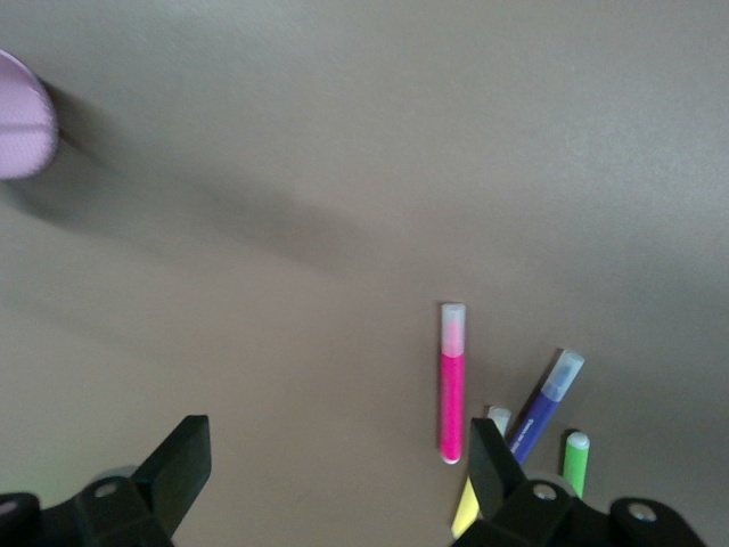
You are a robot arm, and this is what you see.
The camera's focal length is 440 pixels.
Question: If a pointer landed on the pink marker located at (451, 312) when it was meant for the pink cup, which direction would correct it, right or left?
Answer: Left

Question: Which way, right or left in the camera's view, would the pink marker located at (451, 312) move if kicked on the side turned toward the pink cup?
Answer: Right

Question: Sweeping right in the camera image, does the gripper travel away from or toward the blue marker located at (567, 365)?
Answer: Toward

